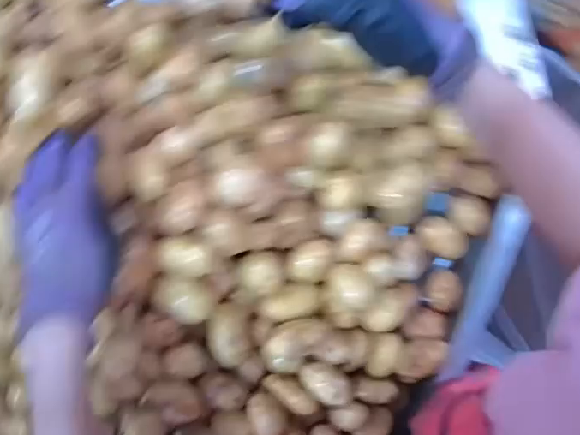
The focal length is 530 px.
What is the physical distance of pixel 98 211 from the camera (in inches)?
14.45

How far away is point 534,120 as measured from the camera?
308 millimetres

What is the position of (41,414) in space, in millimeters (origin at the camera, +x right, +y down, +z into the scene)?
(-174, 142, 324)

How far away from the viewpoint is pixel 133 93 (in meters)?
0.463

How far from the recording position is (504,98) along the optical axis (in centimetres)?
31.0

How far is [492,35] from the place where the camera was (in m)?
0.451

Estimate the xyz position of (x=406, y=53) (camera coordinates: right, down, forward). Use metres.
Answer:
(0.072, -0.102, 0.314)

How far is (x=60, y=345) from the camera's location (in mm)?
333

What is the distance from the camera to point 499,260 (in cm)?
48.4

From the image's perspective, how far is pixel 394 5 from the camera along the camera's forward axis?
11.39 inches

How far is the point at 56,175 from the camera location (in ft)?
1.223
